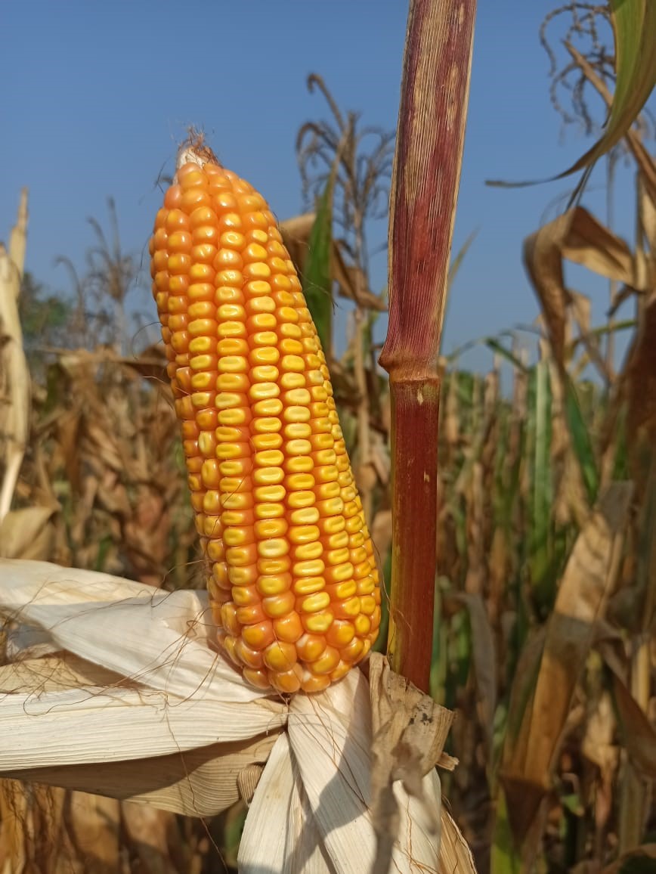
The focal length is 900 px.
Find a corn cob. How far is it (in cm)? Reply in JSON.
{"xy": [259, 440], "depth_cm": 29.9}
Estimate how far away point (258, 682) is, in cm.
31.0
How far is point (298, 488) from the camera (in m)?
0.300
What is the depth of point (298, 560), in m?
0.300
